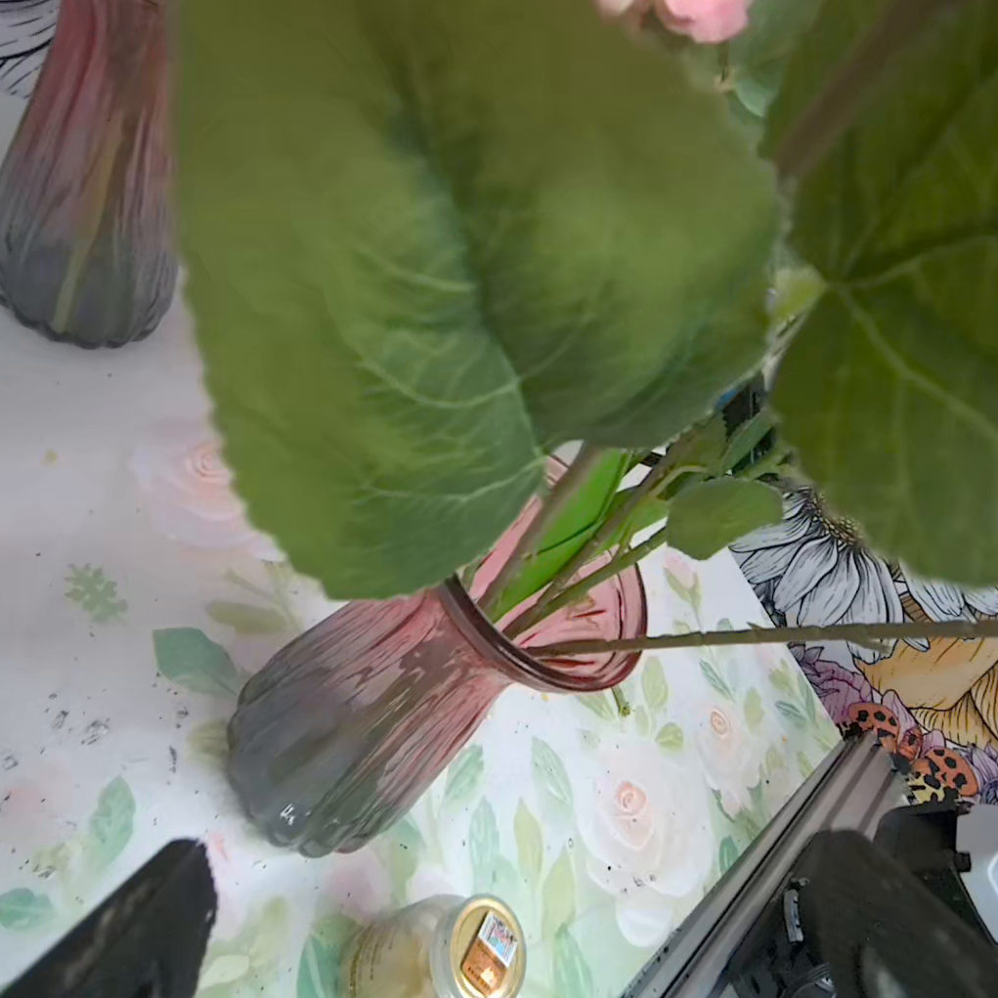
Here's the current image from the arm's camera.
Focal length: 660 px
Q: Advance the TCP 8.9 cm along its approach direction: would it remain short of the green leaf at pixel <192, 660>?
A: yes
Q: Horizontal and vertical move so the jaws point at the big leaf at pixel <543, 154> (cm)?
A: 0.2 cm right; 8.8 cm up
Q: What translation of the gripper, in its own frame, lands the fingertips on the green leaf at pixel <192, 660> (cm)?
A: 17.5 cm left; 13.9 cm down; 21.6 cm forward
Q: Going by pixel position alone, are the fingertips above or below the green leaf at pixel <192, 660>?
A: below
